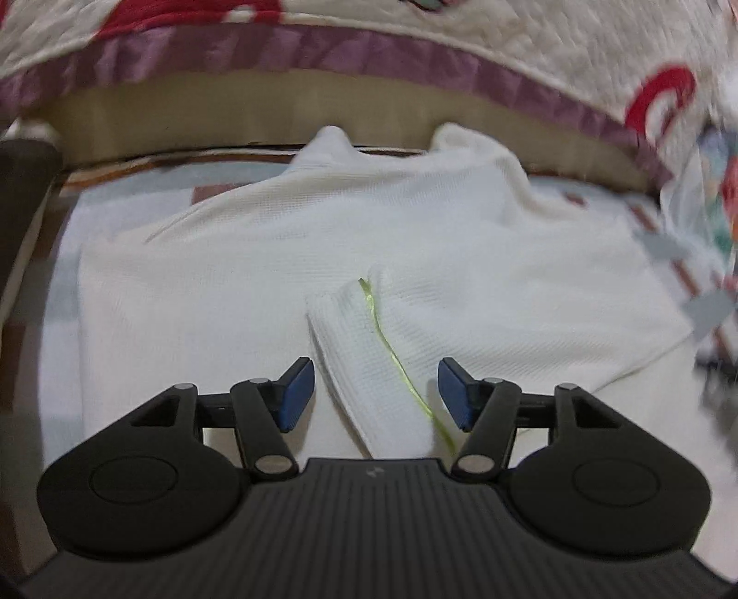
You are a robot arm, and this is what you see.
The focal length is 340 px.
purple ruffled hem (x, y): <369, 51>
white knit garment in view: 1.
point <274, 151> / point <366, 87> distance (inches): 4.5
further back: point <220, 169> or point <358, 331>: point <220, 169>
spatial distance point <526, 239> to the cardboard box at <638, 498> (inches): No cardboard box in view.
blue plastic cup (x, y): No blue plastic cup visible.
